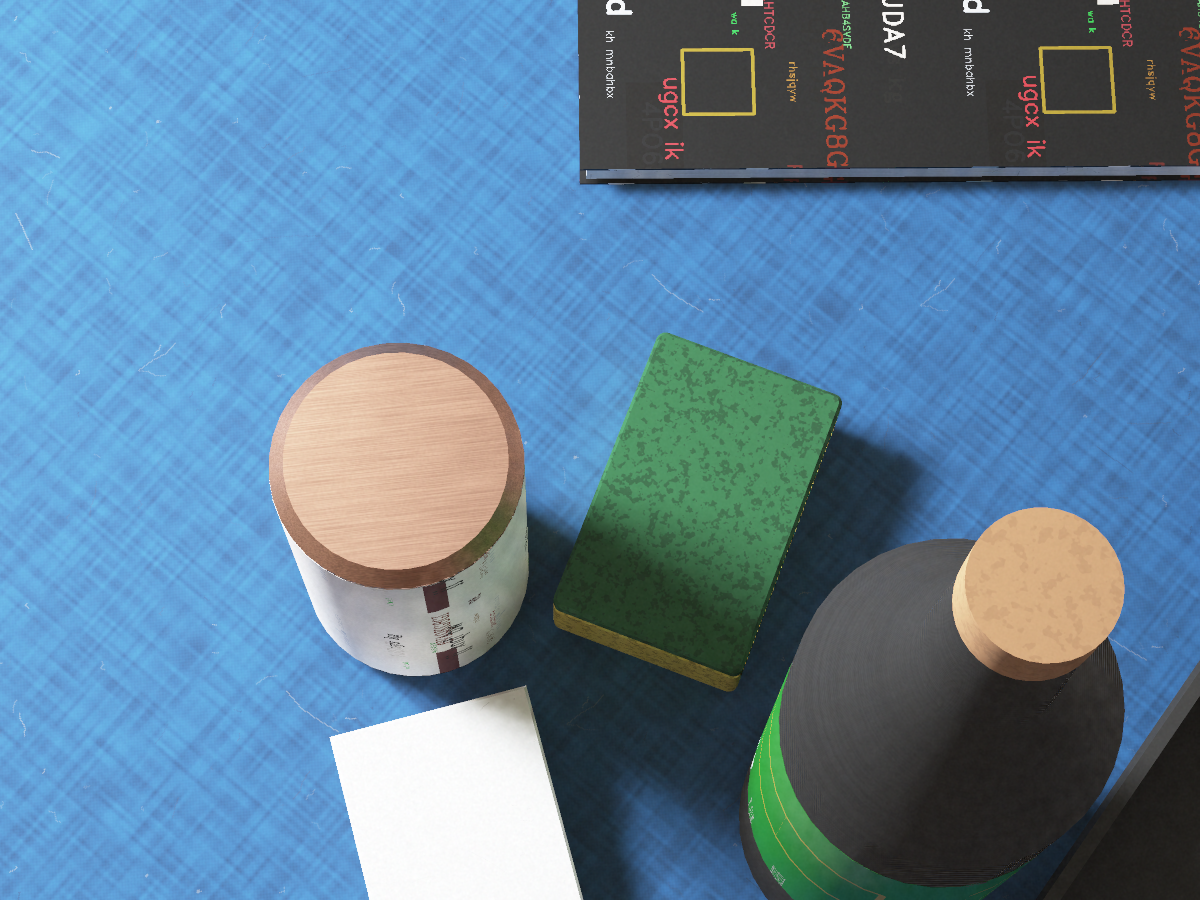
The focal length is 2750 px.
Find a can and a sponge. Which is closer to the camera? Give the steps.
Can: at (404, 506), depth ≈ 70.1 cm
Sponge: at (695, 511), depth ≈ 79.7 cm
Depths: 70.1 < 79.7
Closer: can
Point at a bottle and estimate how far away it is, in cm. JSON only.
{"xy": [941, 717], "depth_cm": 57.4}
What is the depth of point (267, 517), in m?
0.83
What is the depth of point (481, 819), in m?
0.78
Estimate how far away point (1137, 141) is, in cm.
85.0
